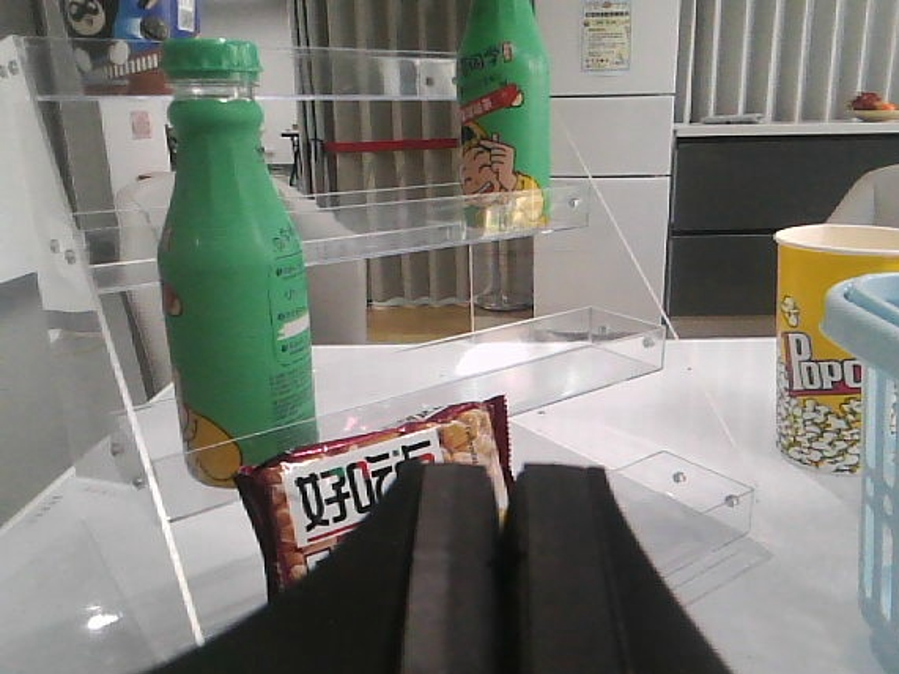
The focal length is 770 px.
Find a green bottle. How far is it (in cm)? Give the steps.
Position in the image: (229, 252)
Edge pixels: (159, 267), (301, 250)
Size in pixels = sqrt((301 - 159)^2 + (267 - 250)^2) = 143 px
Physical size: about 6.3 cm
Distance from the camera = focal length * physical size / size in pixels = 770 * 6.3 / 143 = 33.9 cm
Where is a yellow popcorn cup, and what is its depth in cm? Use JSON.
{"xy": [824, 255], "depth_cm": 55.0}
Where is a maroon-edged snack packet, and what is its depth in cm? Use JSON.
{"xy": [309, 495], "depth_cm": 34.2}
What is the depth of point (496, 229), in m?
0.512
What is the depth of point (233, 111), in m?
0.335
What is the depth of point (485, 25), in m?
0.504
